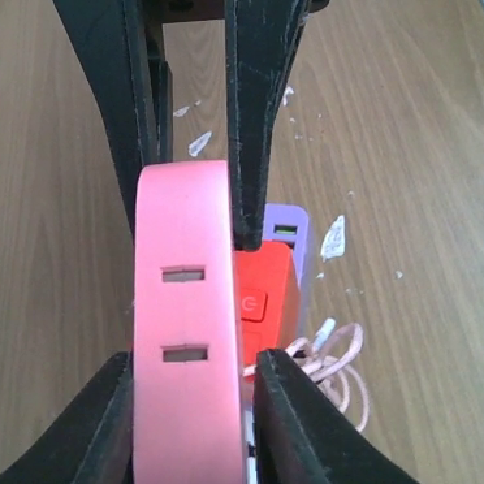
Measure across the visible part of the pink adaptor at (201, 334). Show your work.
Actual span ≈ 1.7 cm
Opposite edges: (134, 334), (238, 334)
Span in the image = 238 - 134 = 104 px
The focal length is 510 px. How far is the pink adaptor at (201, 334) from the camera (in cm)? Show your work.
Distance from the camera = focal length * actual span / span in the image = 510 * 1.7 / 104 = 8.3 cm
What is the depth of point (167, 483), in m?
0.076
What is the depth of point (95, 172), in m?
0.377
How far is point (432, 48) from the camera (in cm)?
34.1
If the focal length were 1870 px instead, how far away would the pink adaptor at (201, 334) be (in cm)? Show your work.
Distance from the camera = focal length * actual span / span in the image = 1870 * 1.7 / 104 = 30.6 cm
